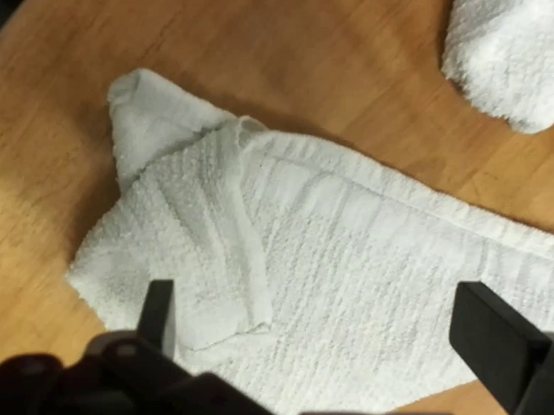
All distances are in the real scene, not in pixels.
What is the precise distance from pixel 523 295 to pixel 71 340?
244 mm

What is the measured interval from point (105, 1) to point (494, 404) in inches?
13.27

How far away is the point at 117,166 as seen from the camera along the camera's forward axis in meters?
0.226

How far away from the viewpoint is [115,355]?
10.8 centimetres

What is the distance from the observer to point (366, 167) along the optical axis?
0.263 metres

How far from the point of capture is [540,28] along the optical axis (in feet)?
0.843

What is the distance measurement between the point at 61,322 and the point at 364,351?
17.0 centimetres

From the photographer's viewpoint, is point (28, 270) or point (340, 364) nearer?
point (28, 270)

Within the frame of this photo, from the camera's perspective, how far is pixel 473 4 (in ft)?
0.802

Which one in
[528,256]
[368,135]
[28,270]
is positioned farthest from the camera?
[528,256]

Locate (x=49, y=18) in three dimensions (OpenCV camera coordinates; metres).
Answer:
(-0.093, -0.078, 0.207)

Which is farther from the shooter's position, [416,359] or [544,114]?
[416,359]

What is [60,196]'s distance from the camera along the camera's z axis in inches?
9.11

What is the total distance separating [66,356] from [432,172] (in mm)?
216

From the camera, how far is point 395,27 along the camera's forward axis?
10.14 inches

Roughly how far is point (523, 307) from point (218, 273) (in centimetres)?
17.2

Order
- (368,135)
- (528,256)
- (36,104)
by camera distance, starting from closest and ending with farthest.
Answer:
(36,104)
(368,135)
(528,256)

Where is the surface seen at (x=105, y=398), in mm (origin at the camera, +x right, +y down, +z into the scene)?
(-37, 41, 106)

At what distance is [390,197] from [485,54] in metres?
0.077

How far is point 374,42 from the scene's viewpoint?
10.10 inches

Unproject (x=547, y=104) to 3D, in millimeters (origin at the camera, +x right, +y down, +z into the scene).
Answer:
(128, -49, 268)

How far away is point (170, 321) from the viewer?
0.439 ft

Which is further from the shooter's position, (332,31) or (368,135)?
(368,135)
